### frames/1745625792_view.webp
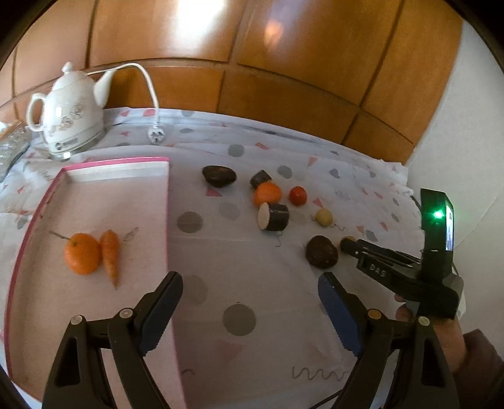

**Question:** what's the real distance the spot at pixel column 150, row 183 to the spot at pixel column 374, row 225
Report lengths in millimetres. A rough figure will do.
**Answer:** approx. 398 mm

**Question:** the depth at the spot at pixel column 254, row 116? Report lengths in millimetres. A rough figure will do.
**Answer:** approx. 446 mm

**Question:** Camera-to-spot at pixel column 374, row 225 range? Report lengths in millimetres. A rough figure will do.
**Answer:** approx. 327 mm

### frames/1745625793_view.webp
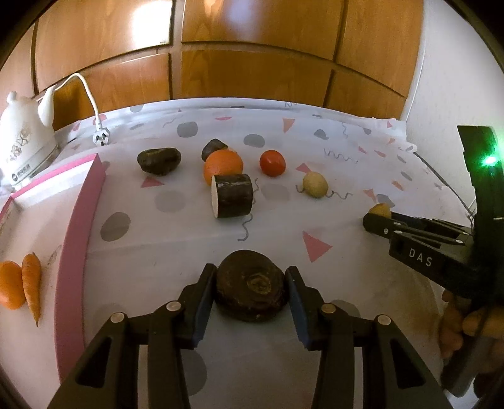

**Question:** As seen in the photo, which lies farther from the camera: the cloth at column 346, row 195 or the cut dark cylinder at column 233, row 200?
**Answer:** the cloth

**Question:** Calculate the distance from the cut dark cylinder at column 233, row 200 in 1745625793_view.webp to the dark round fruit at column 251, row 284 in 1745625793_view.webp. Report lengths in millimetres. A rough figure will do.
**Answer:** approx. 64 mm

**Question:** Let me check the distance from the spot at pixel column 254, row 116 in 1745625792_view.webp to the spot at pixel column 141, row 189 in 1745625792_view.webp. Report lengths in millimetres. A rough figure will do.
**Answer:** approx. 349 mm

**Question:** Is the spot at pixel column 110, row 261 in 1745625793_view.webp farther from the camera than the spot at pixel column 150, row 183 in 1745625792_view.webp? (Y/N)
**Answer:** N

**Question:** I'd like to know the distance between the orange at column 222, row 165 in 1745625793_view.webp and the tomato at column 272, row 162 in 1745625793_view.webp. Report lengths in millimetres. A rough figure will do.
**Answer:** approx. 62 mm

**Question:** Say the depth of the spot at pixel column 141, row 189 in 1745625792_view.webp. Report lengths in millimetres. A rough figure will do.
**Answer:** approx. 227 mm

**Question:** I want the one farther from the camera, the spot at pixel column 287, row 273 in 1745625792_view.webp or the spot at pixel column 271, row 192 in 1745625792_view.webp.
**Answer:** the spot at pixel column 271, row 192 in 1745625792_view.webp

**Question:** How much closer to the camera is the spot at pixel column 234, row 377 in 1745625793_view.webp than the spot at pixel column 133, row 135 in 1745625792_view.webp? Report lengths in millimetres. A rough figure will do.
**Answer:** 247 mm

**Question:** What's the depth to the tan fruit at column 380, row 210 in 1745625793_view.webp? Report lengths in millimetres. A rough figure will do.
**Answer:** approx. 164 mm

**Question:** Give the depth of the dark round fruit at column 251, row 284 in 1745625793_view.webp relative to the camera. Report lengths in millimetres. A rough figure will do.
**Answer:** approx. 99 mm

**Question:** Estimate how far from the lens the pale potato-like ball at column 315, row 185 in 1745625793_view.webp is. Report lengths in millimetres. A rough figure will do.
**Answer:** approx. 187 mm

